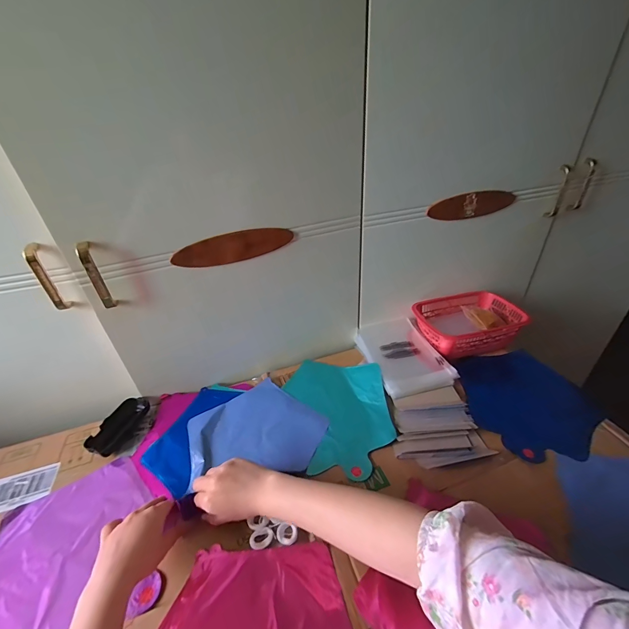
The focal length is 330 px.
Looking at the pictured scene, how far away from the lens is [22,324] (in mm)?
751

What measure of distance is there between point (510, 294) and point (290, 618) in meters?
0.87

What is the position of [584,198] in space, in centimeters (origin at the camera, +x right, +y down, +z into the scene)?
(62.1, -26.6, 75.0)

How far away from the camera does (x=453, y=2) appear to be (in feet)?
2.26

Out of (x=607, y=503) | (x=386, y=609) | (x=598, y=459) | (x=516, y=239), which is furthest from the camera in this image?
(x=516, y=239)

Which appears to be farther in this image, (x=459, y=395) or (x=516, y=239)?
(x=516, y=239)

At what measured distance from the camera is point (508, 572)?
24.9cm

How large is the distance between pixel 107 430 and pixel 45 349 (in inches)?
15.41

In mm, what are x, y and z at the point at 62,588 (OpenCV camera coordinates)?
(-307, 334, 397)

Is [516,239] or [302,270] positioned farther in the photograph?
[516,239]

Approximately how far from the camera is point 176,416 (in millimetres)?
610

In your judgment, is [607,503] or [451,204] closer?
[607,503]

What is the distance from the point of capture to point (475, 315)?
0.72 m

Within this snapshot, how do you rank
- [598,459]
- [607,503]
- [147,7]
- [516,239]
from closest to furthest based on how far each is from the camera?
[607,503], [598,459], [147,7], [516,239]

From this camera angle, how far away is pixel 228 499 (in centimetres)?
40.2

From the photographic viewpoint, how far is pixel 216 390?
65.3cm

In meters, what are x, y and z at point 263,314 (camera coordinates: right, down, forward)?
(-0.112, 0.000, 0.715)

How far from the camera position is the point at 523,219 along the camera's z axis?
758mm

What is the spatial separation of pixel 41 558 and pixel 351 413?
0.48 metres

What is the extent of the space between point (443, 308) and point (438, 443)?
35.8 cm

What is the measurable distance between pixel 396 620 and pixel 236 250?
1.712ft

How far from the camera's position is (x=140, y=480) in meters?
0.51

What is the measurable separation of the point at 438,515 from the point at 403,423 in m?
0.27
